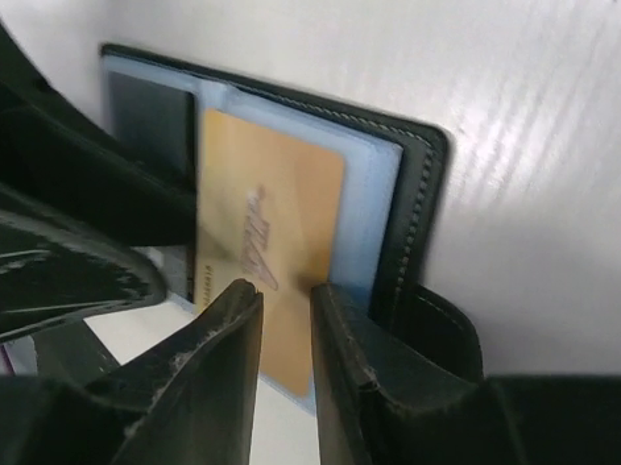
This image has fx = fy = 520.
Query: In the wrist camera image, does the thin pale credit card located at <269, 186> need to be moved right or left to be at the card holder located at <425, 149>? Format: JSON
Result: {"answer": "right"}
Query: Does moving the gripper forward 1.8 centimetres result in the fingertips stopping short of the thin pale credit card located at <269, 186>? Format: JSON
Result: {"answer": true}
